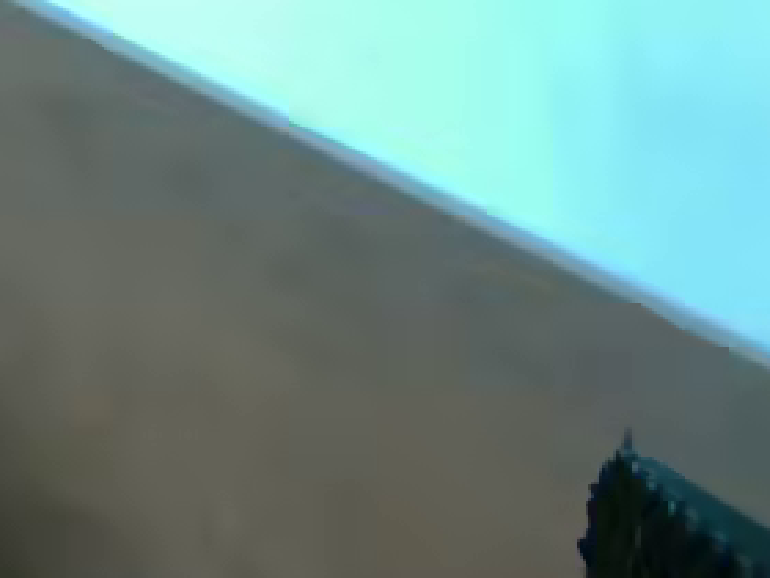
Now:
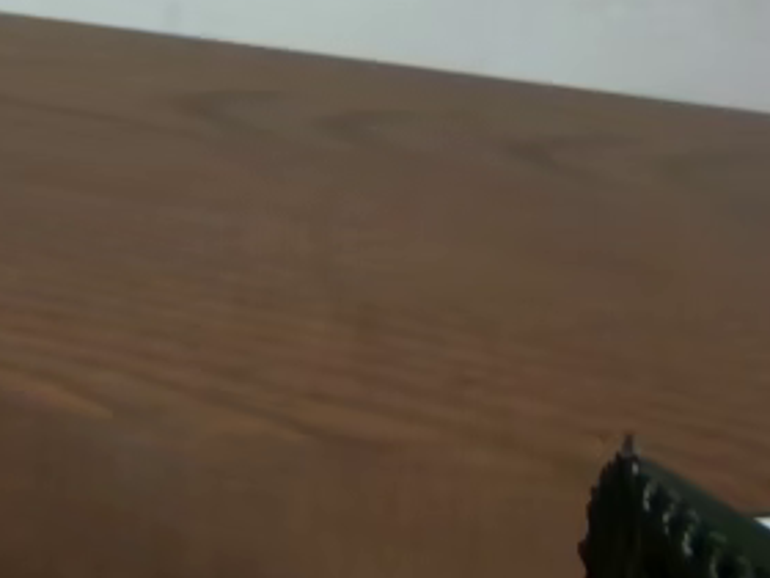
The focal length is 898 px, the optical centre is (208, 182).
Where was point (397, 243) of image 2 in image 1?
[180, 313]
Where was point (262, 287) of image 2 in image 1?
[42, 330]
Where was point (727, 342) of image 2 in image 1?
[416, 482]
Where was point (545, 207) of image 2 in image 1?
[325, 308]
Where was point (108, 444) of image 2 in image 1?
out of view
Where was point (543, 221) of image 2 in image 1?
[316, 322]
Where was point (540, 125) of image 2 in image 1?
[357, 217]
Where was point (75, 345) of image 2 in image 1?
out of view
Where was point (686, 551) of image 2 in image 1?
on the gripper
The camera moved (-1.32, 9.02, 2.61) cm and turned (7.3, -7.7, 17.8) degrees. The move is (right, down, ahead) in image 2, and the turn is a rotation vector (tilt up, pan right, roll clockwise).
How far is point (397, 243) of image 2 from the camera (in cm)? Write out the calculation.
Same point in image 1: (180, 313)
Lens distortion: small
Corrected for the turn = (180, 313) rotated by (-7.3, 7.7, -17.8) degrees = (361, 416)
Parallax in y = 416 - 243 = 173 px
Pixels from centre = 416 - 182 = 234 px
Depth = (focal length * move down - pixels from centre * move ahead) / parallax = (898 * 9.02 - 234 * 2.61) / 173 = (8099.96 - 610.74) / 173 = 7489.22 / 173 = 43.3 cm
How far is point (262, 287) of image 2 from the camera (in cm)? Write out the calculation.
Same point in image 1: (42, 330)
Lens distortion: small
Corrected for the turn = (42, 330) rotated by (-7.3, 7.7, -17.8) degrees = (231, 473)
Parallax in y = 473 - 287 = 186 px
Pixels from centre = 473 - 182 = 291 px
Depth = (focal length * move down - pixels from centre * move ahead) / parallax = (898 * 9.02 - 291 * 2.61) / 186 = (8099.96 - 759.51) / 186 = 7340.45 / 186 = 39.5 cm
